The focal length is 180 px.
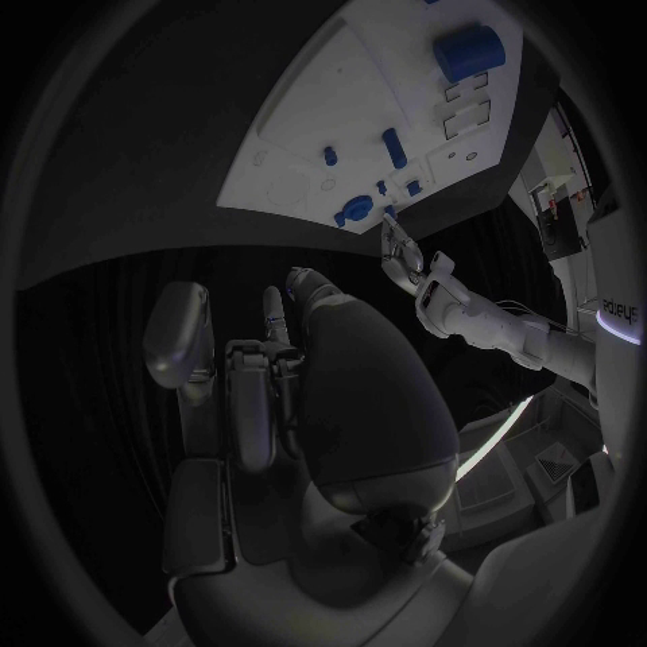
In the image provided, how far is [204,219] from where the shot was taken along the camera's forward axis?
22.1 cm

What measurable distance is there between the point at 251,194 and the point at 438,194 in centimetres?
44.4

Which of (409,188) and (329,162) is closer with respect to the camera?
(329,162)

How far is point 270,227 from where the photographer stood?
0.324m

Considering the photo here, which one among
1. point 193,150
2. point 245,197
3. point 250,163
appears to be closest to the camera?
point 193,150

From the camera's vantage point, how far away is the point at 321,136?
14.9 cm

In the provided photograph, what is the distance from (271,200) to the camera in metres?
0.244

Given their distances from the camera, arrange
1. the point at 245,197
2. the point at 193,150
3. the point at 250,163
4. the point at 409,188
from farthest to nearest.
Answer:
the point at 409,188 → the point at 245,197 → the point at 250,163 → the point at 193,150

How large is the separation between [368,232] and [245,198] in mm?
398

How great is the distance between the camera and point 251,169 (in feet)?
0.575

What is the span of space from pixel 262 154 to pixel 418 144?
21.7 cm

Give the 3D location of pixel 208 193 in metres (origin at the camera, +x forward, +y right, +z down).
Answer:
(0.184, -0.141, -0.133)

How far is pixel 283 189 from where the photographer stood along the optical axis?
0.232 metres

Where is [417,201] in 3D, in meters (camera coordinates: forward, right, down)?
(0.366, 0.241, -0.238)

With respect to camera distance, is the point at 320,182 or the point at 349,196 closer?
the point at 320,182

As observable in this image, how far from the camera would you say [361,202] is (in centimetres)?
31.0

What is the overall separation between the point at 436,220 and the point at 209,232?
27.32 inches

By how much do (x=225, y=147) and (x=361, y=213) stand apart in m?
0.270

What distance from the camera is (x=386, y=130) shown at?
15.2 cm

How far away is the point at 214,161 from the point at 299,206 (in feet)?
0.532

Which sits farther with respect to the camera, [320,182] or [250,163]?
[320,182]

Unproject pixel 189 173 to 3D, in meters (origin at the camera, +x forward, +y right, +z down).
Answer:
(0.144, -0.143, -0.133)

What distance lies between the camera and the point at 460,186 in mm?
326
